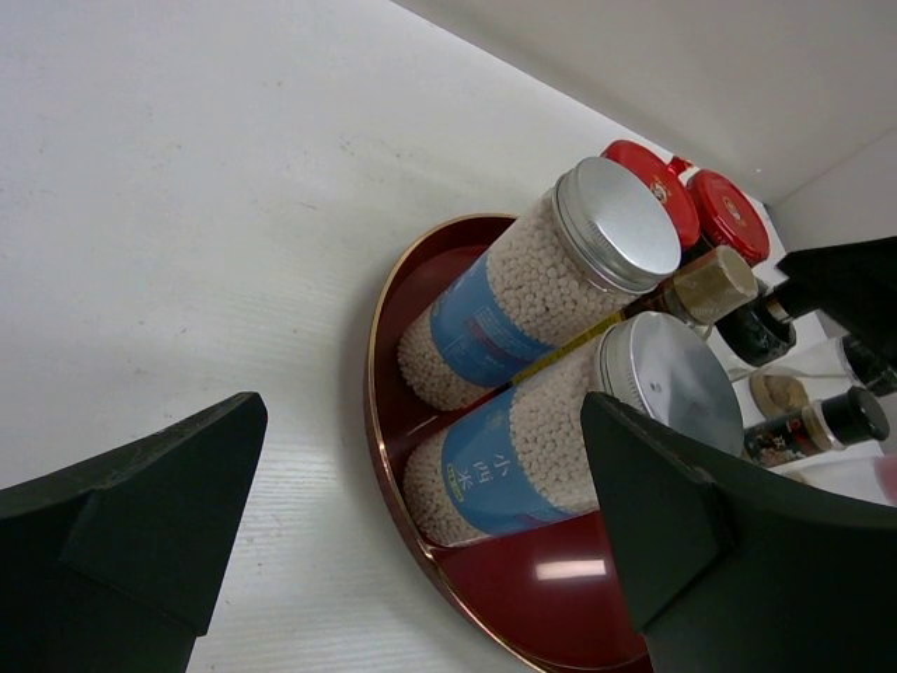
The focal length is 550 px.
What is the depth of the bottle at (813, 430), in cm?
41.8
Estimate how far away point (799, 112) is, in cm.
69.7
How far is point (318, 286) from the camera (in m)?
0.308
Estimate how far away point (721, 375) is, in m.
0.193
